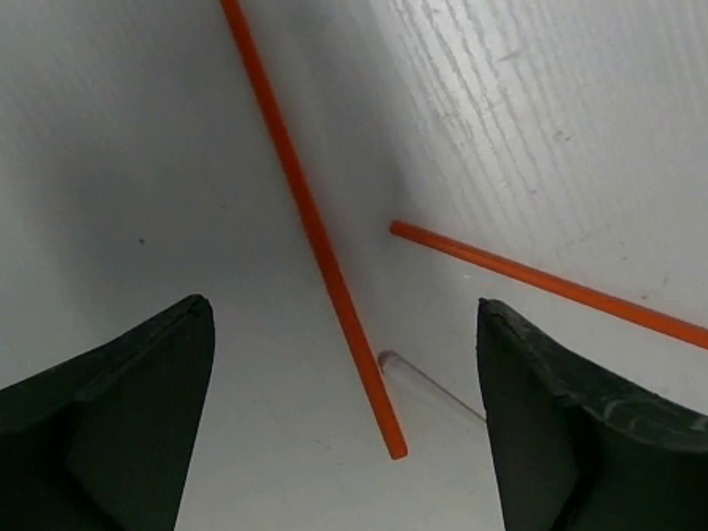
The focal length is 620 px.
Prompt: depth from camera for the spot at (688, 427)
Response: It's about 7.2 cm away.

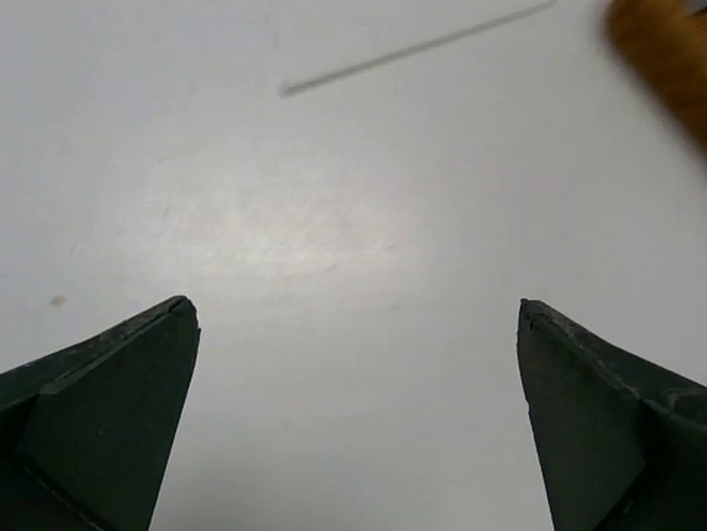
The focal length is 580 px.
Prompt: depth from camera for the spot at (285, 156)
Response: It's about 36.8 cm away.

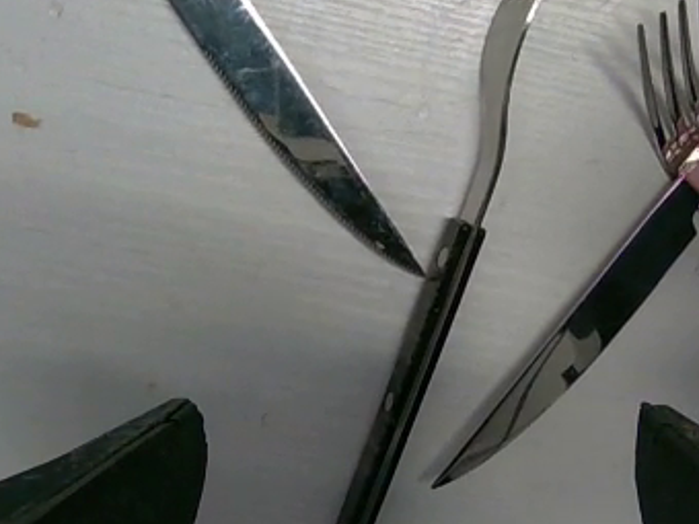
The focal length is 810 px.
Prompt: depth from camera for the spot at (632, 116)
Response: It's about 23.4 cm away.

